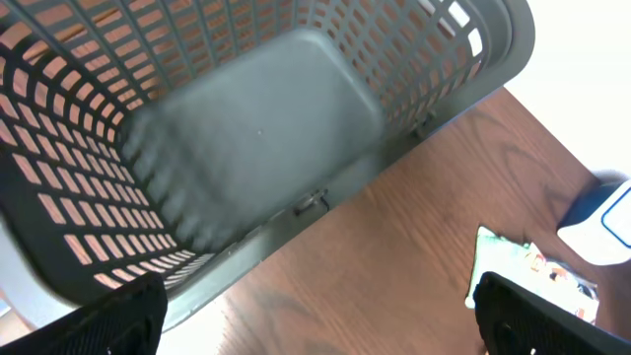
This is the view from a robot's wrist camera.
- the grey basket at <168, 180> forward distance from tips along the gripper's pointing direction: 34.1cm.
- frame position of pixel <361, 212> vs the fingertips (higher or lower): Higher.
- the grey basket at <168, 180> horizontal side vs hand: Left.
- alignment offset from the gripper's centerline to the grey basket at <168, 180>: Left 21.6cm, down 13.4cm.
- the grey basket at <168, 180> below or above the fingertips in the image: Above.
